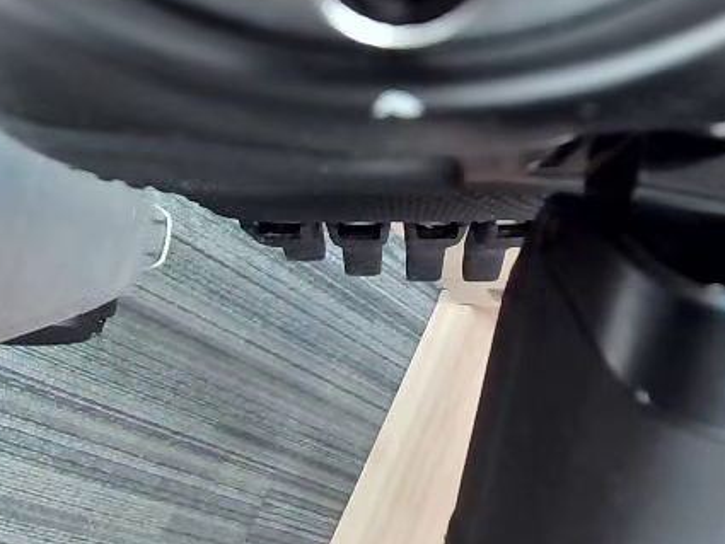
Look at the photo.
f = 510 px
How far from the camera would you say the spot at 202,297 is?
Roughly 558 millimeters.
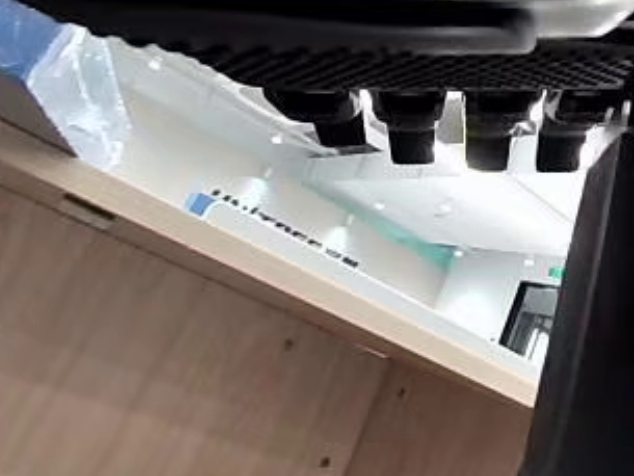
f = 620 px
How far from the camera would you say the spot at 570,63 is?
Roughly 65 millimeters.
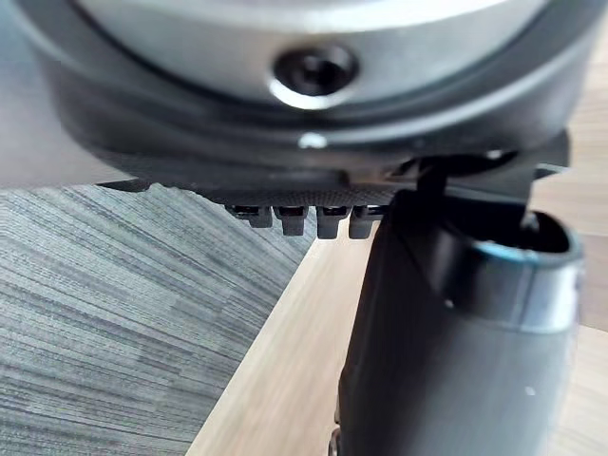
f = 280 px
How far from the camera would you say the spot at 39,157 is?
Roughly 61 millimeters.
